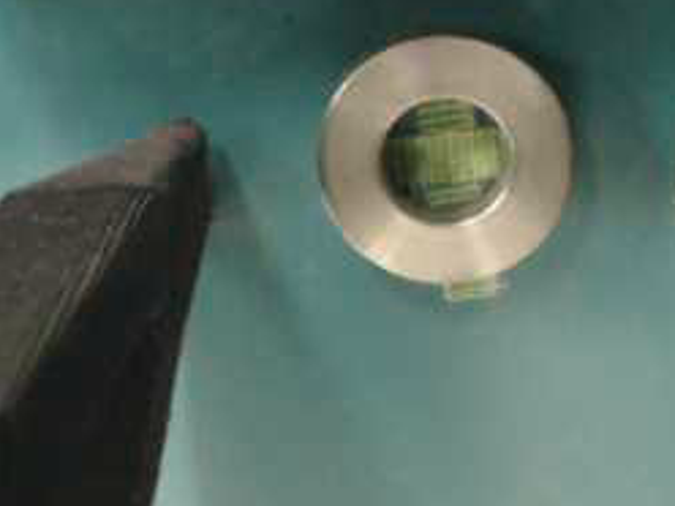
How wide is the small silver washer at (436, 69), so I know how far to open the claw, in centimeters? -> 2.4 cm
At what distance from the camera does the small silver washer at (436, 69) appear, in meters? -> It's 0.164 m away.
